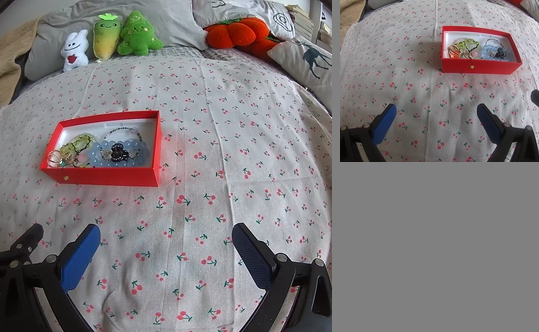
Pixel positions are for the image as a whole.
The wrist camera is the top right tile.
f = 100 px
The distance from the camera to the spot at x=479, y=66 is 6.8 inches.
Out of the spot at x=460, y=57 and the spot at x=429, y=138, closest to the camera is the spot at x=429, y=138.
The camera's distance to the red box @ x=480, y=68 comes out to 7.1 inches.
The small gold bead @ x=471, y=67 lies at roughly 6.9 inches from the camera.
